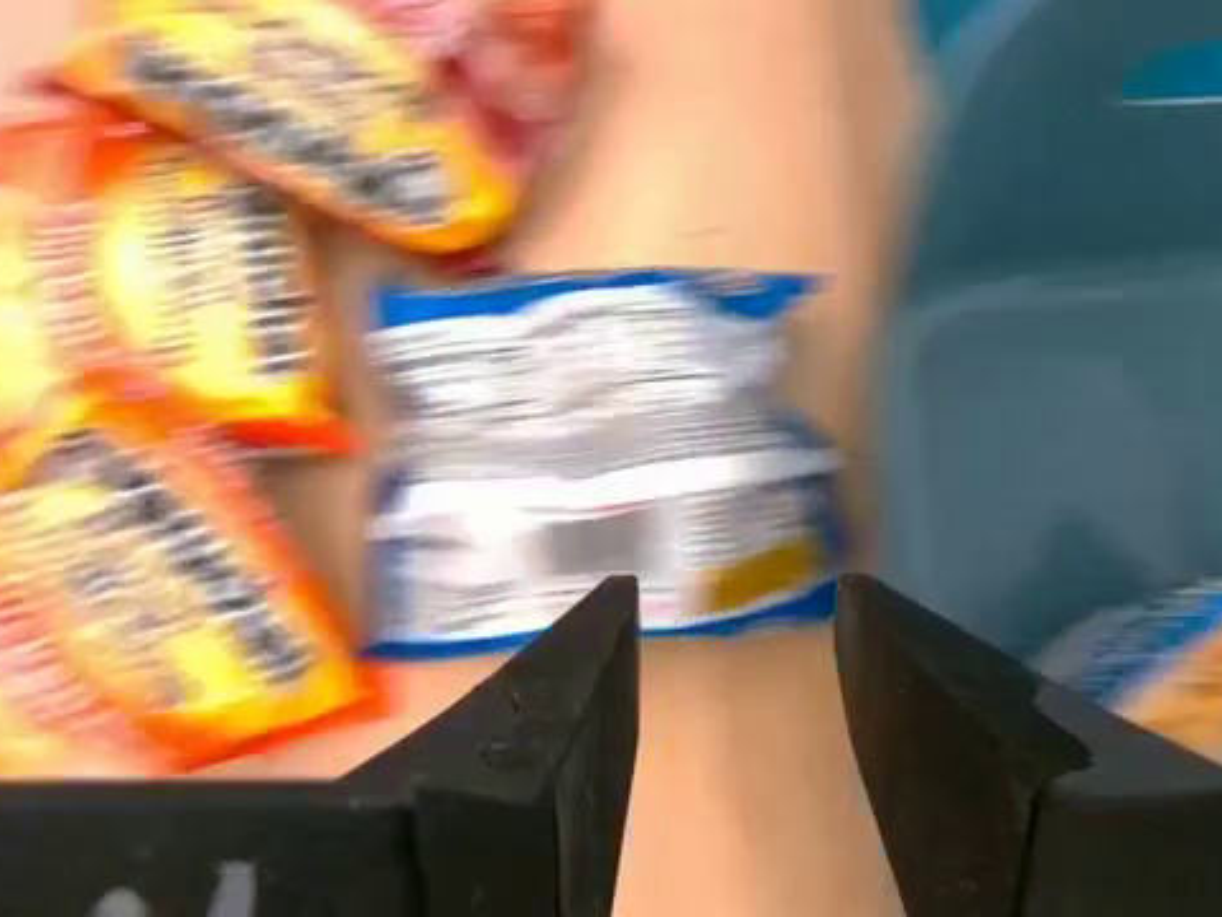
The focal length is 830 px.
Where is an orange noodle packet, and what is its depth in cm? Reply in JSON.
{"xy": [118, 513], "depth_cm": 19.4}
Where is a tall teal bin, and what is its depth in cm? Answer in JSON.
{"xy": [1187, 340], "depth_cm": 25.9}
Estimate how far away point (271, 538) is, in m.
0.209
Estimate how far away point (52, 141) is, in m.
0.236
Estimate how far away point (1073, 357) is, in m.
0.259
